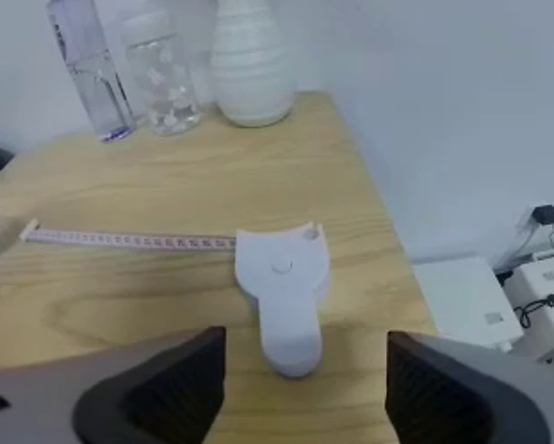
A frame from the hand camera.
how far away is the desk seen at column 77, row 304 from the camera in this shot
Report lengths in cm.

17.4cm

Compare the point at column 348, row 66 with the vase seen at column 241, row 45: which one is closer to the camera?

the vase seen at column 241, row 45

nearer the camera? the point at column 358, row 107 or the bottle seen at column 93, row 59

the bottle seen at column 93, row 59

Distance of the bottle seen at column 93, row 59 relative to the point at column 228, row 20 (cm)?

19.1cm

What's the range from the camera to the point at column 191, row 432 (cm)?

7.2cm

